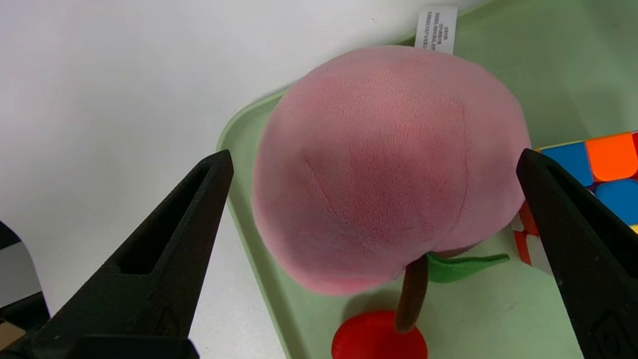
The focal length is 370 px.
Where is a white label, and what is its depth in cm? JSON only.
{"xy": [437, 28], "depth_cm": 19.6}
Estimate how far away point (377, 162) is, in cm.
12.7
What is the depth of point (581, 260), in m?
0.083
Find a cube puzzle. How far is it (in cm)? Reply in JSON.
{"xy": [636, 191], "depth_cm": 14.6}
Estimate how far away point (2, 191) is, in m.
0.239
